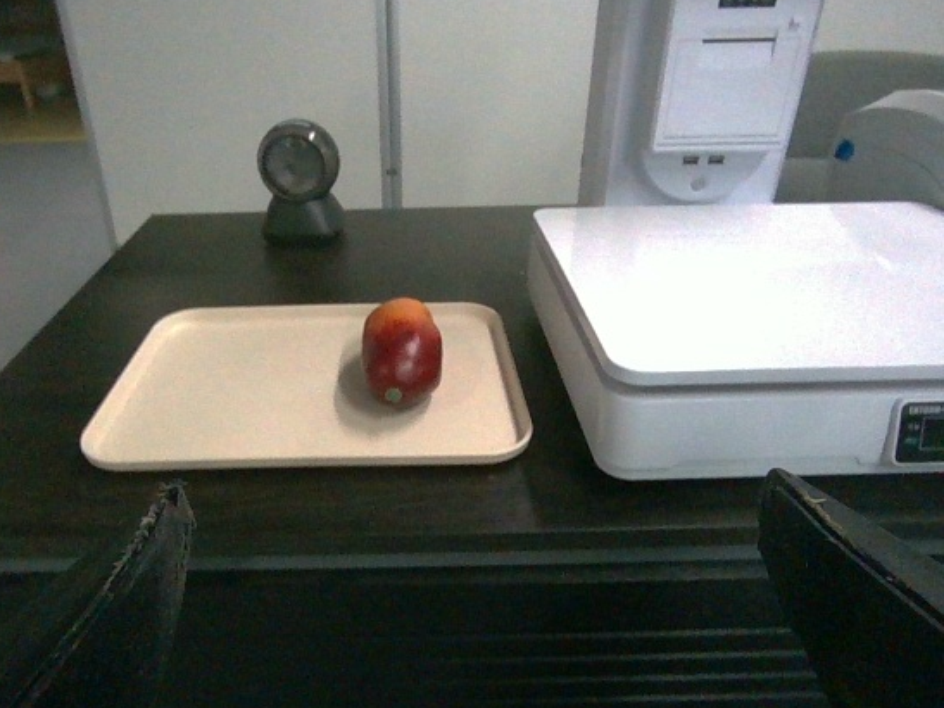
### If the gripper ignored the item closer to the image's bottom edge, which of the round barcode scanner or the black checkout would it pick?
the round barcode scanner

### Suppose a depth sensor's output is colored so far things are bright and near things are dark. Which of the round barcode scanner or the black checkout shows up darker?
the black checkout

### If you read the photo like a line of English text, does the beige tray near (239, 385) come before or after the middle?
before

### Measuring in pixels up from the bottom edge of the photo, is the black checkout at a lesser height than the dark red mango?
yes

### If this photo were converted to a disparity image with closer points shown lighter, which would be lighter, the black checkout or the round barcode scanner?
the black checkout

